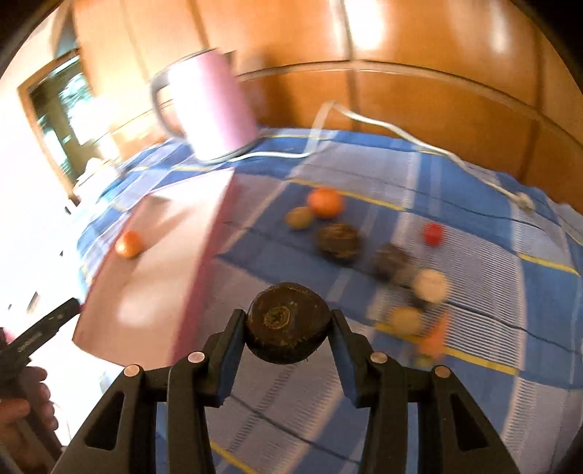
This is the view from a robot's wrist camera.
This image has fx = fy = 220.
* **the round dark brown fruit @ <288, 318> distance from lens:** 0.10 metres
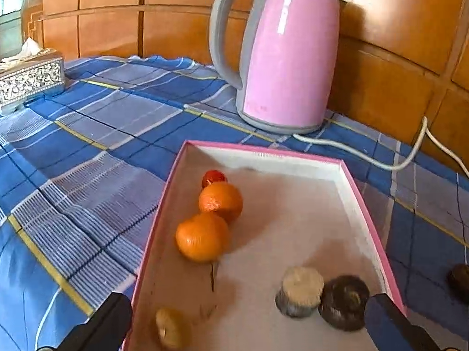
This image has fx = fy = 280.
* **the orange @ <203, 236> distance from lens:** 0.20 metres
